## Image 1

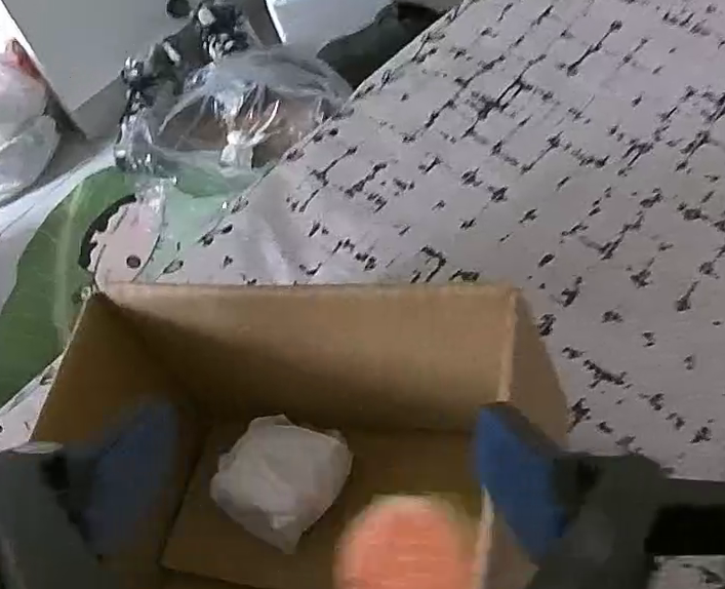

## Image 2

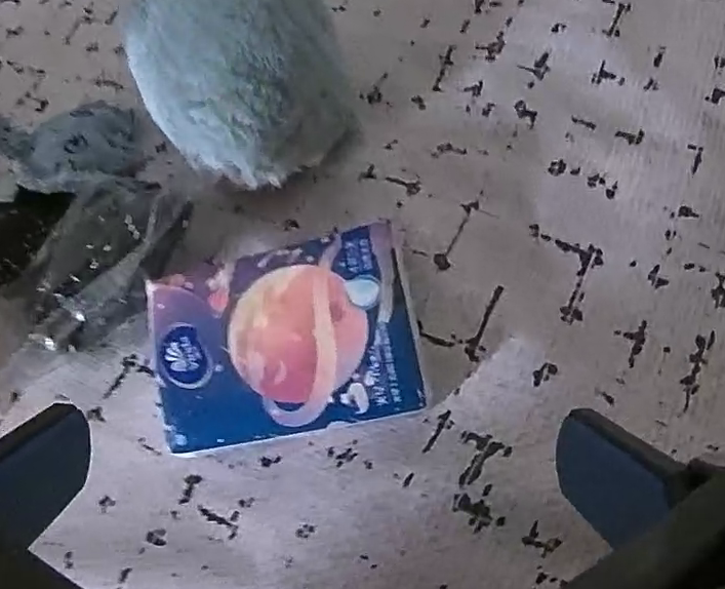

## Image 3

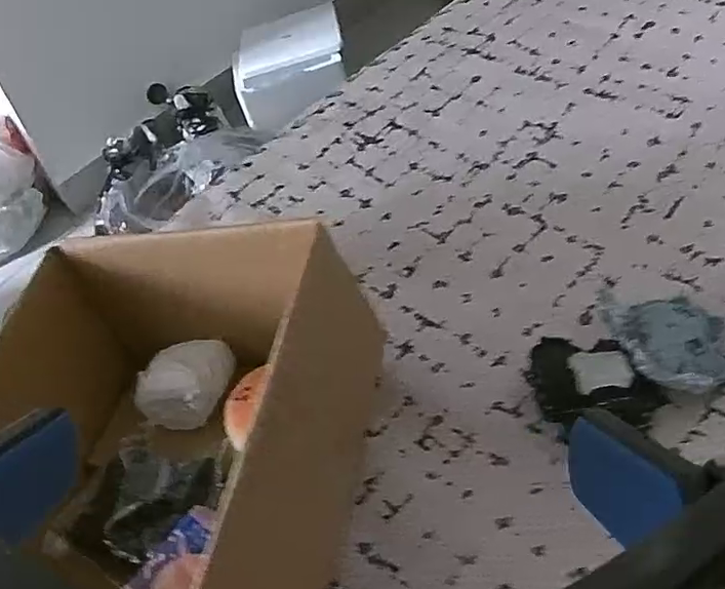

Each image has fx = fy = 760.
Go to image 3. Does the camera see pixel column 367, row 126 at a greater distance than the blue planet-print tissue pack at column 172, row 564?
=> yes
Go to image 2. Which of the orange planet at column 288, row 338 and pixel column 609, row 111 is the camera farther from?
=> Pixel column 609, row 111, by depth.
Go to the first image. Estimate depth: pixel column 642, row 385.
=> It's roughly 28.2 cm from the lens.
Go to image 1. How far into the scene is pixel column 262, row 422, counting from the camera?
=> The camera is 29.0 cm from pixel column 262, row 422.
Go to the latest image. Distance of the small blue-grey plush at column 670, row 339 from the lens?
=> I'd estimate 31.0 cm.
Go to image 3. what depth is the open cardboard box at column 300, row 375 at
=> Around 28.1 cm.
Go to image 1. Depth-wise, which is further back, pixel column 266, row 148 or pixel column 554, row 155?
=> Pixel column 266, row 148 is further away.
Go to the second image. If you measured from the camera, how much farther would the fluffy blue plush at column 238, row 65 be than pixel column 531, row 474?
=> Estimated 2.9 cm.
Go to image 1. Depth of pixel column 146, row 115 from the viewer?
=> I'd estimate 110.2 cm.
